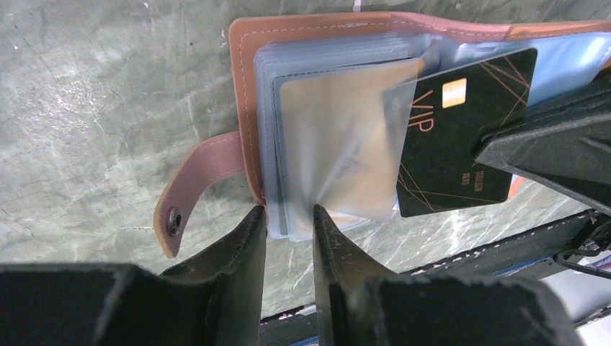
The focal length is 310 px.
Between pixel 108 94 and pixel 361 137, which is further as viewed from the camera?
pixel 361 137

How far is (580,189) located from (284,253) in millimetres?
150

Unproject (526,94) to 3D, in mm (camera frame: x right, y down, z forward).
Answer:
(86, -31, 119)

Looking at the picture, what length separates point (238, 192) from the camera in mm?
150

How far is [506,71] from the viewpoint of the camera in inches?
4.44

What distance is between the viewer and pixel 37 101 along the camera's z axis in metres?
0.099

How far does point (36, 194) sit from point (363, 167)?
0.432 feet

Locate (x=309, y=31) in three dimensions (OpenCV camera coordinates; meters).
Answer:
(0.002, -0.049, 0.106)

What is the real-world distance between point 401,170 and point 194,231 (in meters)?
0.106

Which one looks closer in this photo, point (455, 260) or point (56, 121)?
point (56, 121)

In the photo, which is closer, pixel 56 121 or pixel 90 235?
pixel 56 121

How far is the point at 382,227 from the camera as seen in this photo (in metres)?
0.207

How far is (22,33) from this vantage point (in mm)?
87

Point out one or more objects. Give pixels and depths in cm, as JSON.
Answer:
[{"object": "light blue card", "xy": [569, 64], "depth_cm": 11.5}, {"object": "tan-brown card holder", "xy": [246, 86], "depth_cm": 11.0}, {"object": "black credit card marked VIP", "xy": [454, 144], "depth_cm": 13.3}]

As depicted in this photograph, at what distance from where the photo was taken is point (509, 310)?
0.101 feet

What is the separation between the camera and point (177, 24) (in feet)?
0.318

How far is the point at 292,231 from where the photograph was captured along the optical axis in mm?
152

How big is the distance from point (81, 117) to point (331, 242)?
0.311 feet
